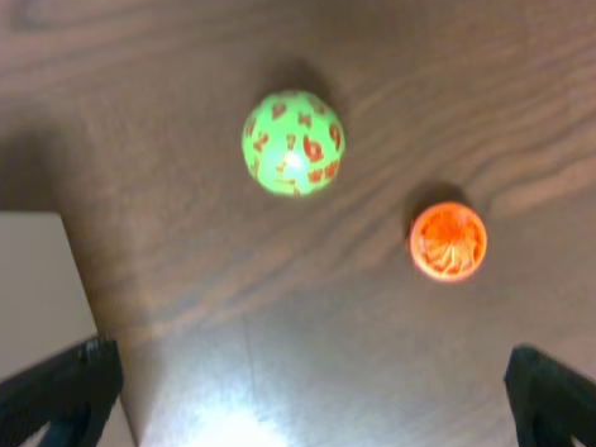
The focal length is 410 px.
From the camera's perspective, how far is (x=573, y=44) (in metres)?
0.299

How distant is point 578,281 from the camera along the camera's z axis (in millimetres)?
298

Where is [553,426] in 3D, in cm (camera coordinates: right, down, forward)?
(5.0, 4.0, 7.8)

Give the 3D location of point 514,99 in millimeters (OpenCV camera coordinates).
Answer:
(162, -93, 300)

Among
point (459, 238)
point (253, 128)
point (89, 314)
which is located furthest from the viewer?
point (89, 314)

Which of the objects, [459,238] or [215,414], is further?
[215,414]

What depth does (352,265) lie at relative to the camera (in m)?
0.301

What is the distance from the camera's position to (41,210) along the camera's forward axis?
0.304 metres

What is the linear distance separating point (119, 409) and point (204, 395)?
0.200 ft

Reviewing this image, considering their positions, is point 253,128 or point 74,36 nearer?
point 253,128

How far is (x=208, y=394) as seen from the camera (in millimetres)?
303

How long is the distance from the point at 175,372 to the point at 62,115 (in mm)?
206

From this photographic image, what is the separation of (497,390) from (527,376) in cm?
25.3

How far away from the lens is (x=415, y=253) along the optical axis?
28.1 cm

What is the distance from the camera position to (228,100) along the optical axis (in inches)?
11.90

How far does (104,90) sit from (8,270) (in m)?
0.143

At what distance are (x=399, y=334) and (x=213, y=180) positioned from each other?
0.582 ft

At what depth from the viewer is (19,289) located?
23.9 centimetres

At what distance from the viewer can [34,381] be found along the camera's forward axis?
74 millimetres

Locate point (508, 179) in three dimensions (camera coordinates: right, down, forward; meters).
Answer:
(0.156, -0.033, 0.299)

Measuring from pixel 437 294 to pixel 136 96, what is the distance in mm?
265

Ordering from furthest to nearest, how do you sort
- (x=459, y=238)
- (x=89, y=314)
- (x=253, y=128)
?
(x=89, y=314)
(x=459, y=238)
(x=253, y=128)
